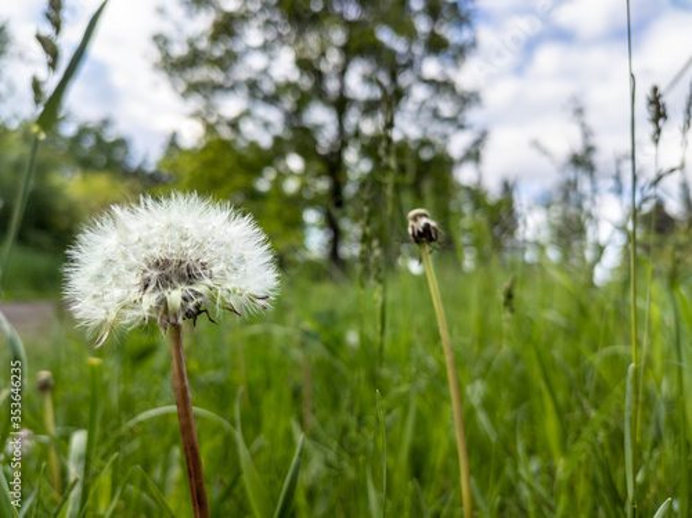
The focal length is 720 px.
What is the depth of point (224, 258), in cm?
15.2
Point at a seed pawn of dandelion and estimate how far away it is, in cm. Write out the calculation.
Pixel: (168, 266)
Edge pixels: (68, 280), (270, 252)
Size in the image = √((270 − 68)² + (280 − 252)²) = 204 px
True size ≈ 4.3 cm
Distance from the camera = focal length × true size ÷ size in the image = 720 × 4.3 ÷ 204 = 15.2 cm
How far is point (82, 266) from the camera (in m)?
0.156
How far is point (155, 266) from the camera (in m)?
0.149
